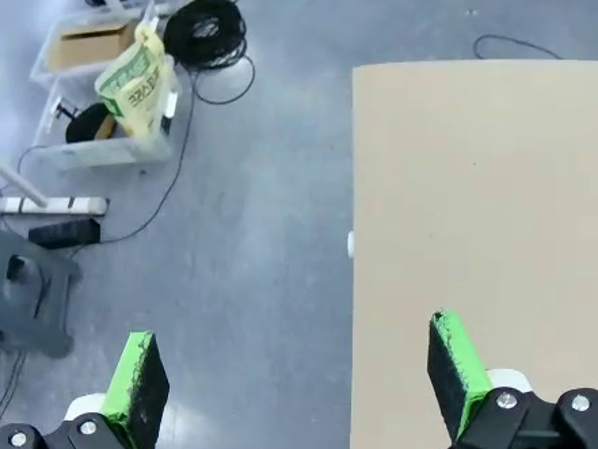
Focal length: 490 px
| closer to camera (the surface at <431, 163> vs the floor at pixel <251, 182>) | The surface at <431, 163> |
